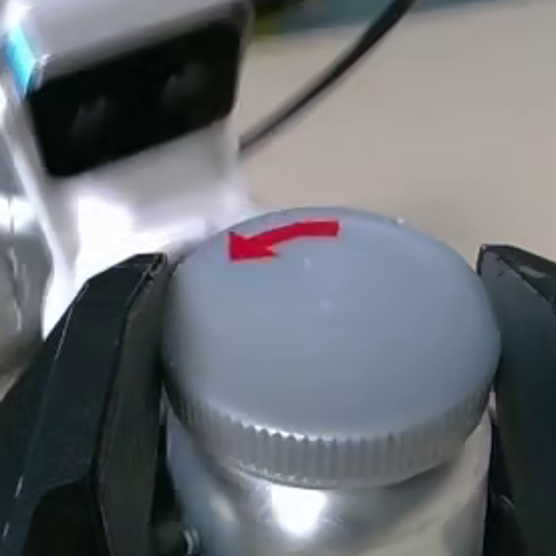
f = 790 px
Input: I'd like to know the width of the grey cap at <333, 331>. [cm] Answer in a sentence.
Output: In reality, the grey cap at <333, 331> is 4.6 centimetres wide.
Input: Report the point-to-point distance between the red arrow at <274, 236> and the grey cap at <333, 331>. [cm] Answer in a sentence.
Output: As the crow flies, the red arrow at <274, 236> to the grey cap at <333, 331> is 2.4 centimetres.
